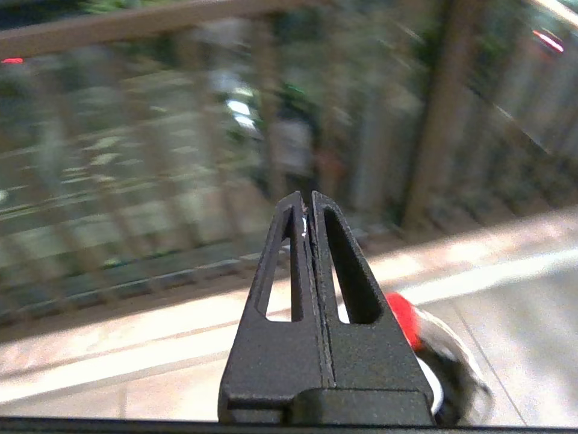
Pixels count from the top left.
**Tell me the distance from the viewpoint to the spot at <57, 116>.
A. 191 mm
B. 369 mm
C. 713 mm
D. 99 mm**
C

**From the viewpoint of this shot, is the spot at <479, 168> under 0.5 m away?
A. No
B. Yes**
A

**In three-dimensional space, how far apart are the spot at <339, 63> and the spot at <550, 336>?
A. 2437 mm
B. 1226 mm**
B

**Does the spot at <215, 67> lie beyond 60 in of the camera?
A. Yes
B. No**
B

